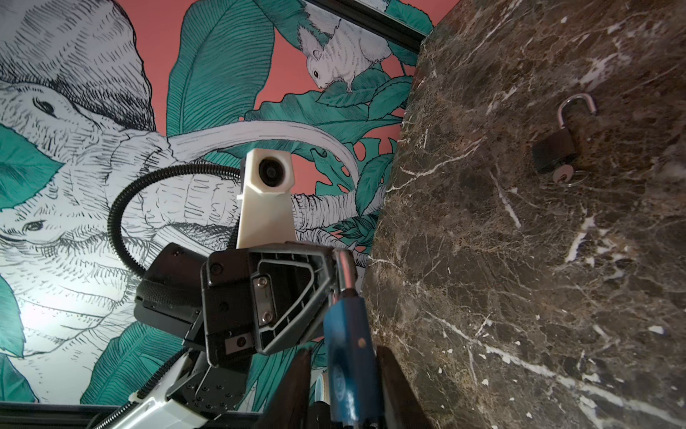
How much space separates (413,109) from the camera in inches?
21.70

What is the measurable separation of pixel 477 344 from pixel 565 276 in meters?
0.115

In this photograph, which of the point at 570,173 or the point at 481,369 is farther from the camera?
the point at 481,369

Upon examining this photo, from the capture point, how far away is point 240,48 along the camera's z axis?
1.791 feet

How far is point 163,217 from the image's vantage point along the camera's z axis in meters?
0.545

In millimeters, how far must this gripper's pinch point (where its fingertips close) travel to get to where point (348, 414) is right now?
19

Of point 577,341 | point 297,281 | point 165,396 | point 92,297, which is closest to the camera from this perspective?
point 297,281

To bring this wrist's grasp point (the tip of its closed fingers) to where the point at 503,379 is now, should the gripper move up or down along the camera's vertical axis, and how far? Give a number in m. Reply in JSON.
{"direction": "down", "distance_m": 0.094}

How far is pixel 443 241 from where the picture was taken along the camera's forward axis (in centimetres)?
36.2

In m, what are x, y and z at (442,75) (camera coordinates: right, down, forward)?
(0.196, -0.264, 0.461)

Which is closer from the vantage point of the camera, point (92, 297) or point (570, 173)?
point (570, 173)

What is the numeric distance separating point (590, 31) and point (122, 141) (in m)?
0.754

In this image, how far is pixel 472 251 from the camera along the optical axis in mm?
307

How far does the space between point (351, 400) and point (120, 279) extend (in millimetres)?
685

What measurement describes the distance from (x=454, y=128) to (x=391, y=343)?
0.362 m

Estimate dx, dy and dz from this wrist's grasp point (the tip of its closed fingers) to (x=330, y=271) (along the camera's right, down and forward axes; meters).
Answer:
(-0.004, -0.029, 0.019)

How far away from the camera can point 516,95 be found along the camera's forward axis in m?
0.292

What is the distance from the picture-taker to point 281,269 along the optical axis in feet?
0.532

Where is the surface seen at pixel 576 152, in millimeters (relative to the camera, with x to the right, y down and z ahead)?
(214, -60, 218)

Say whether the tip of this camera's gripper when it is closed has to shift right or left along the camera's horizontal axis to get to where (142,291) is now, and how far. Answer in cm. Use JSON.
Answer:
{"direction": "left", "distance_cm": 16.2}

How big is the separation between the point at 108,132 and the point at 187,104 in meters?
0.164

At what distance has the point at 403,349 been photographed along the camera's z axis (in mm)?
398

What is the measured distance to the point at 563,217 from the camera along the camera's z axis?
217 mm

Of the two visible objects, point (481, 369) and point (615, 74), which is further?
point (481, 369)

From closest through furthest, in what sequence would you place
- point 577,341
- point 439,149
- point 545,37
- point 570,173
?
1. point 577,341
2. point 570,173
3. point 545,37
4. point 439,149

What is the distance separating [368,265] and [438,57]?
1.483 feet

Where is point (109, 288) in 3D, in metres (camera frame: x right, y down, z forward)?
(-0.518, 0.137, 0.539)
